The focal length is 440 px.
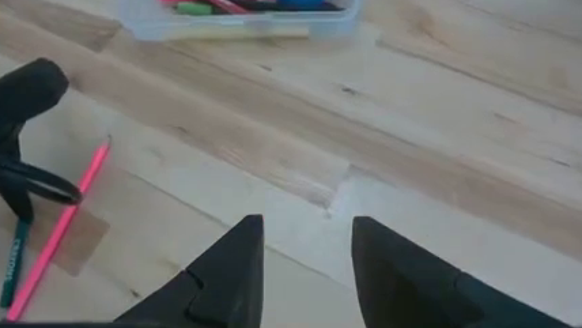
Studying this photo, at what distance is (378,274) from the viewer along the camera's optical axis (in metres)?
0.087

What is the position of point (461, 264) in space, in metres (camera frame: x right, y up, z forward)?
(0.118, -0.070, 0.315)

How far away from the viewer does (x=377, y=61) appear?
38.6cm

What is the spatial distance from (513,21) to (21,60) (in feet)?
1.514

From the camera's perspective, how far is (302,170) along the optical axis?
0.351m

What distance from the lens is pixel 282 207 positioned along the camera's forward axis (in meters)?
0.339

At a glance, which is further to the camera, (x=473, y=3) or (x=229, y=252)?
(x=473, y=3)

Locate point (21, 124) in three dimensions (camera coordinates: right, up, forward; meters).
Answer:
(-0.188, 0.027, 0.294)

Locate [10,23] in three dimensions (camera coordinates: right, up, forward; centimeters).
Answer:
(-29.2, 14.6, 43.6)

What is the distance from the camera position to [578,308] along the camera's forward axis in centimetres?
29.9

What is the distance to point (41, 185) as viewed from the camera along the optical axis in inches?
13.03

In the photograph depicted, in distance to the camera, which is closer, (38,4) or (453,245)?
(453,245)

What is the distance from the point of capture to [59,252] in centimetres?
33.6

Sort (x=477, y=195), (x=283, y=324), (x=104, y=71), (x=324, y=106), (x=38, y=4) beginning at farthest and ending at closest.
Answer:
(x=38, y=4) > (x=104, y=71) > (x=324, y=106) > (x=477, y=195) > (x=283, y=324)

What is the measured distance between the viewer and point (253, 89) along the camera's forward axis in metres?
0.384

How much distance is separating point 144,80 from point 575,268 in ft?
1.209

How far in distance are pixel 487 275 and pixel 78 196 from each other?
313mm

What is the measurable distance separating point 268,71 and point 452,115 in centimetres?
15.8

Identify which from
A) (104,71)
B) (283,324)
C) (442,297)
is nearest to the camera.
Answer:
(442,297)

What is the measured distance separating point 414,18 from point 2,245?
1.317 feet

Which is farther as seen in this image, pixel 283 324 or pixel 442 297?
pixel 283 324

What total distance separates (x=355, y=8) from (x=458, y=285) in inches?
13.03

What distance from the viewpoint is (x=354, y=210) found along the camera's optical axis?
335mm
